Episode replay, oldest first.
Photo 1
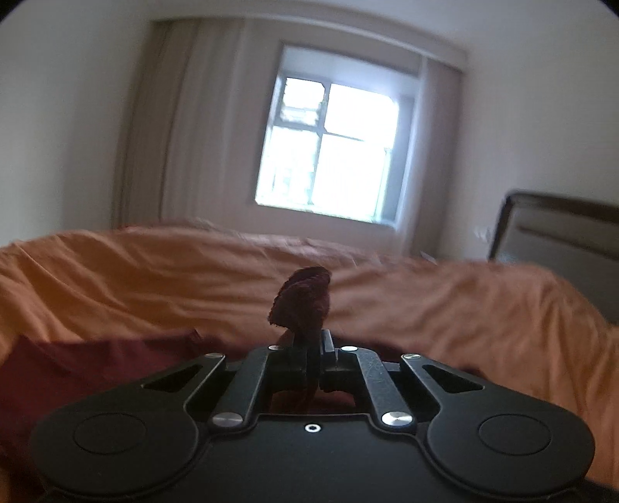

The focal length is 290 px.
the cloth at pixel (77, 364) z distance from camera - 0.20 m.
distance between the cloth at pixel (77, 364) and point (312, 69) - 3.49 m.
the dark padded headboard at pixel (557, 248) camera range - 1.12 m.
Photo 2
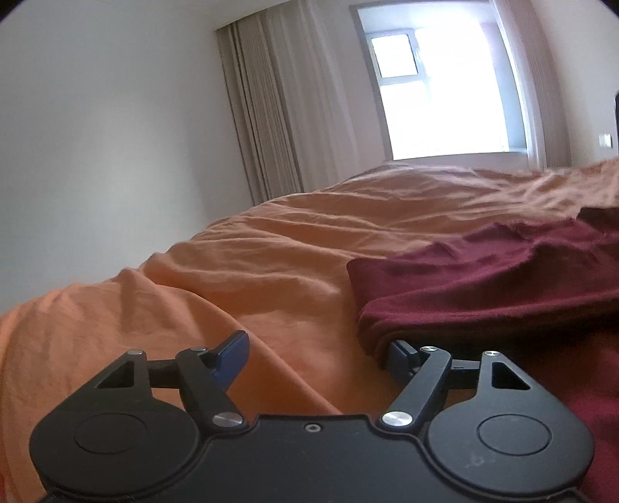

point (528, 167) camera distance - 2.11 m.
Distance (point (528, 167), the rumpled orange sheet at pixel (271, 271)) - 2.96 m.
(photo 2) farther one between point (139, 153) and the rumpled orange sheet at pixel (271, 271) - Point (139, 153).
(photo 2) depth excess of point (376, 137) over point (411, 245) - 2.12 m.
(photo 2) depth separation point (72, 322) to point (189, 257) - 0.17 m.
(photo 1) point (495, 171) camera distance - 1.91 m.
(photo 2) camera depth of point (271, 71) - 2.34 m.
